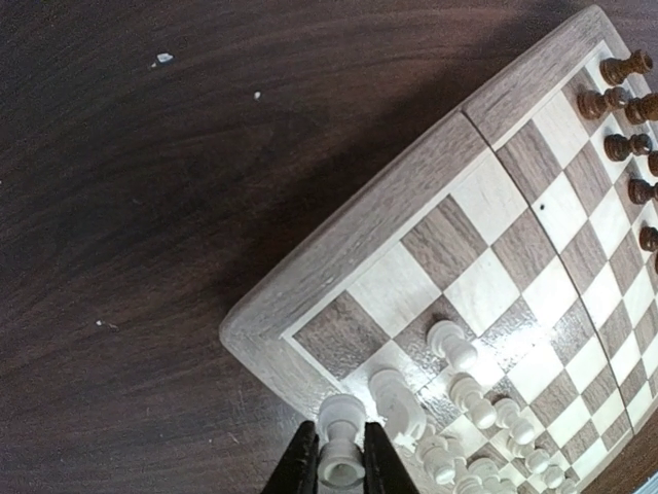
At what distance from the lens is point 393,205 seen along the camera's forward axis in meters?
0.137

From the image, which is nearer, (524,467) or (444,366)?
(444,366)

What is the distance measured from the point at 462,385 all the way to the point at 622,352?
0.416 ft

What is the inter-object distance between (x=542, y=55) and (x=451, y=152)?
0.080 metres

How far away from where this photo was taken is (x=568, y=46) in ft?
0.440

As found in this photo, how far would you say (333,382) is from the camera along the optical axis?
14.7 centimetres

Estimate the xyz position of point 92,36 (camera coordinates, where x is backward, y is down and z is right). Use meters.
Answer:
(-0.131, -0.122, -0.136)

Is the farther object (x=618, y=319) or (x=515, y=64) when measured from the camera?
(x=618, y=319)

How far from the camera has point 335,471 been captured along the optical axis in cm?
7.8

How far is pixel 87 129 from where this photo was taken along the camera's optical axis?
5.49 inches

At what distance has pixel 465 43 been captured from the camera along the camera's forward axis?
154mm

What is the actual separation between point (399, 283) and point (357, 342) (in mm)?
31

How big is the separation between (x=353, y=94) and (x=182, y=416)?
0.192 meters

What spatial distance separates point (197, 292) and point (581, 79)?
229 millimetres

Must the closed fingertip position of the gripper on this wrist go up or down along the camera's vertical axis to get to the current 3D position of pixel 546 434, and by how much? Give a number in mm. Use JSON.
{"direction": "down", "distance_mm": 56}

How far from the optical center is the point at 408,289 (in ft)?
0.470

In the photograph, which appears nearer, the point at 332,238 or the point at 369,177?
the point at 332,238

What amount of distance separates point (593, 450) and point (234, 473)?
0.822 ft

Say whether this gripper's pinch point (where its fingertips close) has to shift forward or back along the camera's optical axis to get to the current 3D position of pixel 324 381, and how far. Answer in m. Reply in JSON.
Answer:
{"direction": "forward", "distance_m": 0.053}

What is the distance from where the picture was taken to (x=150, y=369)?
0.531ft

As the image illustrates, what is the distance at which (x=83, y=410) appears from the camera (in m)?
0.161

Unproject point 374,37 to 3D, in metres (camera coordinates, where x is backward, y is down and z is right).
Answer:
(-0.149, -0.110, 0.018)

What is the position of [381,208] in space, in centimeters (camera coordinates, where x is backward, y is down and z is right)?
(-13.7, -2.0, 1.7)

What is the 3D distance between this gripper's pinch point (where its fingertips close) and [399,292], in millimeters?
67

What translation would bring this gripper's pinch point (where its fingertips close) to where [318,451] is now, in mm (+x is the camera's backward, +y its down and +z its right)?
(8, 0, -7)
